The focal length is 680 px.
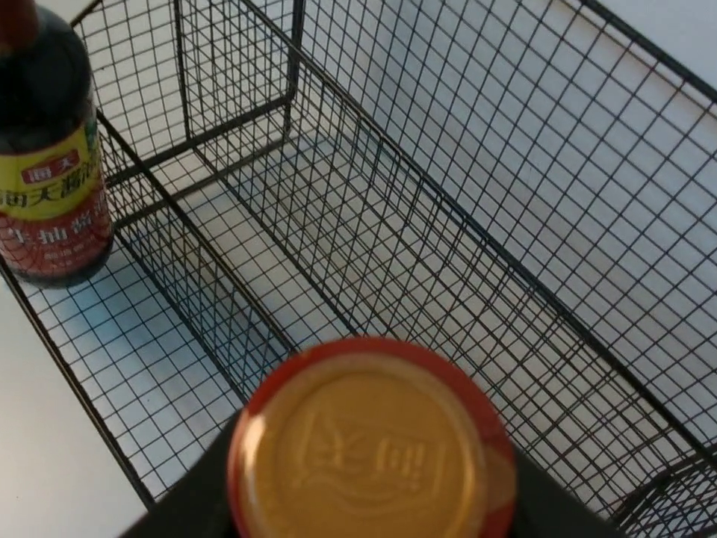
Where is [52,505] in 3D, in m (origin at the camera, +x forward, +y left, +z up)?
(0.372, 0.171, -0.132)

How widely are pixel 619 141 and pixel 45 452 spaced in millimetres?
363

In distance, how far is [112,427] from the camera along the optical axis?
1.317ft

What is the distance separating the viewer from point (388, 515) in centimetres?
7.4

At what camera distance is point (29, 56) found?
25.6 cm

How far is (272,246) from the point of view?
48.6 centimetres

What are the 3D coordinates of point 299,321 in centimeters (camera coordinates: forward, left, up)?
(45.5, 4.0, -3.6)

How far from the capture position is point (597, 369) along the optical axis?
0.461 metres

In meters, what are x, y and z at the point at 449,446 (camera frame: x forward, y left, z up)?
(0.079, -0.011, -0.021)

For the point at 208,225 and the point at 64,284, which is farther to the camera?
the point at 208,225

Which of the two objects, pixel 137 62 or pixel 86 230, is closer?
pixel 86 230

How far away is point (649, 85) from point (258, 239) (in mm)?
270

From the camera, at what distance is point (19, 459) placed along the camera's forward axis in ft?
1.257

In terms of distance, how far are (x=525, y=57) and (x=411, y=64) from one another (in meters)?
0.096

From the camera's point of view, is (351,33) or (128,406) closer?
(128,406)

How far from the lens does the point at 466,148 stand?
1.502 feet

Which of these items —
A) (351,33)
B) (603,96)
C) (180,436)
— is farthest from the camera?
(351,33)

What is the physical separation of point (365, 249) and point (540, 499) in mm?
410

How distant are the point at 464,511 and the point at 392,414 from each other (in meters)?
0.013

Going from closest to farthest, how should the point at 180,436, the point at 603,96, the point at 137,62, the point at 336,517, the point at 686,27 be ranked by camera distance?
1. the point at 336,517
2. the point at 686,27
3. the point at 603,96
4. the point at 180,436
5. the point at 137,62

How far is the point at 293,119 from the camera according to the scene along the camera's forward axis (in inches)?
21.82

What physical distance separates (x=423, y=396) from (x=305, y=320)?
1.242 ft

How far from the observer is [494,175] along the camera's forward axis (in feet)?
1.477
